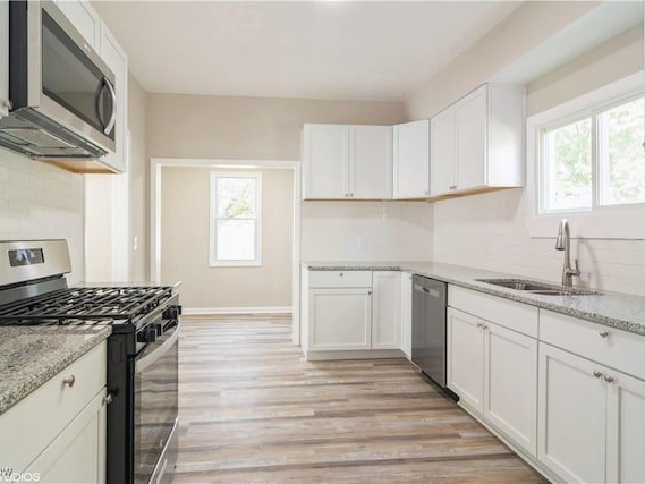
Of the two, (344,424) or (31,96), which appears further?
(344,424)

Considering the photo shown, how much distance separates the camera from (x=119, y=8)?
8.38 ft

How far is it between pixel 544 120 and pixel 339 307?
223 centimetres

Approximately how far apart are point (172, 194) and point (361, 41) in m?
3.81

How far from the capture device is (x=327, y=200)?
4187 millimetres

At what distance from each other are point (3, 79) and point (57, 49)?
0.27 metres

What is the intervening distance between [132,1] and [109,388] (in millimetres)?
2397

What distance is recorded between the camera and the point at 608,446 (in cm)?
155

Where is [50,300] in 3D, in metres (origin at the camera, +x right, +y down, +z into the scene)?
(-1.16, 0.25, 1.65)

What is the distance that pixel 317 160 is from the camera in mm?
3992

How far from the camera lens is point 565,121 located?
103 inches

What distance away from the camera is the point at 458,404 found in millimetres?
2849

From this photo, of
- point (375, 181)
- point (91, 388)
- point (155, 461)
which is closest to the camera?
point (91, 388)

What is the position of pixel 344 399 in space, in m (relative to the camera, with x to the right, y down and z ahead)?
(0.16, 1.16, 2.92)

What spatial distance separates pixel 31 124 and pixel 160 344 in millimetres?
946

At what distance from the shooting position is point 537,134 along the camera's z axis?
2.84 meters

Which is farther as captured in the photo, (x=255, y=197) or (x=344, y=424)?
(x=255, y=197)

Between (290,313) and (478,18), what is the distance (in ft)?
14.6

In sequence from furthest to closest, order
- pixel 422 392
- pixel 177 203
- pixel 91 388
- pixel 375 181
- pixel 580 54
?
1. pixel 177 203
2. pixel 375 181
3. pixel 422 392
4. pixel 580 54
5. pixel 91 388

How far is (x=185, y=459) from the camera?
211 centimetres

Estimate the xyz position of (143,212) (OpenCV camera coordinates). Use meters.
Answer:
(-1.79, -0.29, 3.90)

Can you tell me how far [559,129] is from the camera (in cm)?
272
